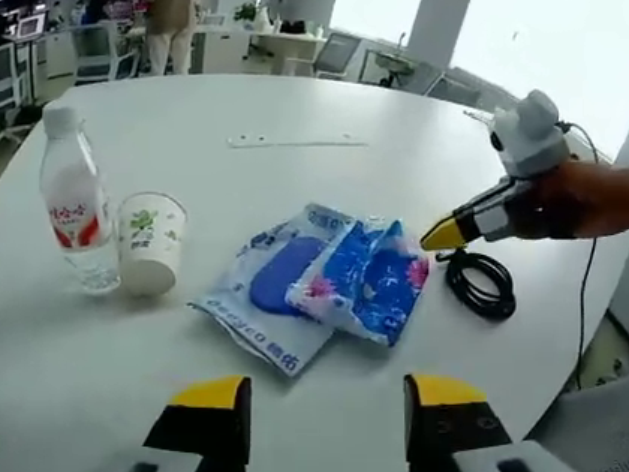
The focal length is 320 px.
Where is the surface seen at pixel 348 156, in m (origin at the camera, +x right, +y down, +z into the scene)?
(0.062, -0.148, 0.576)

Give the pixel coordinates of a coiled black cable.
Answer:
[479,285]

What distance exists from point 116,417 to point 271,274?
192 mm

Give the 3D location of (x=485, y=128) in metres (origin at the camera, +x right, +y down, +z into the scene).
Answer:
(0.760, -0.486, 1.203)

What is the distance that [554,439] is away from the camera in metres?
0.20

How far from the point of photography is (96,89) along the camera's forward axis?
0.70m

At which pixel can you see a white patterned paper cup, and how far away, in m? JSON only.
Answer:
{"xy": [149, 243], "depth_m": 0.237}

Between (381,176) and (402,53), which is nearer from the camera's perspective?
(381,176)

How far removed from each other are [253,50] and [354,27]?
1.84 m

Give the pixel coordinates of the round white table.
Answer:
[50,376]

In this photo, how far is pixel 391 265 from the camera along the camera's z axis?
0.29 metres

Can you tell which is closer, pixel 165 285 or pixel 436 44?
pixel 165 285

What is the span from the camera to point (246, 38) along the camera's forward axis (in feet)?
8.94

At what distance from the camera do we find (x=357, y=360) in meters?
0.26

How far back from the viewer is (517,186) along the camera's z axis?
251mm

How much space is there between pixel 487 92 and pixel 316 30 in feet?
7.06

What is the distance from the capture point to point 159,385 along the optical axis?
19.9 centimetres

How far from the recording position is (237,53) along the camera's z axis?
9.103ft

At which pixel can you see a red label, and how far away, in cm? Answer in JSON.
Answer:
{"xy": [72, 203], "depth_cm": 17.9}

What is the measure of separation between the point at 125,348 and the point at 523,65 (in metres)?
2.96

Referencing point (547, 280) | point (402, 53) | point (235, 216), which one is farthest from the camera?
point (402, 53)
